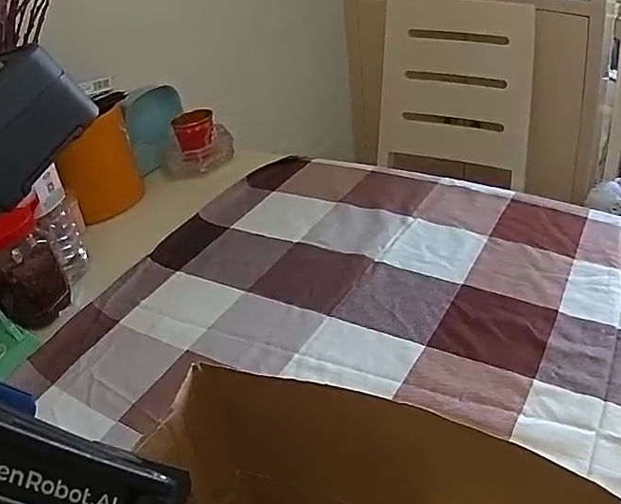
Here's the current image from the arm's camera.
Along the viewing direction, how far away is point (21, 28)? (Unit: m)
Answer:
0.681 metres.
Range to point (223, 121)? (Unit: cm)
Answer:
118.9 centimetres.
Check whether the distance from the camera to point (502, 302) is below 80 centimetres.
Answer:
Yes.
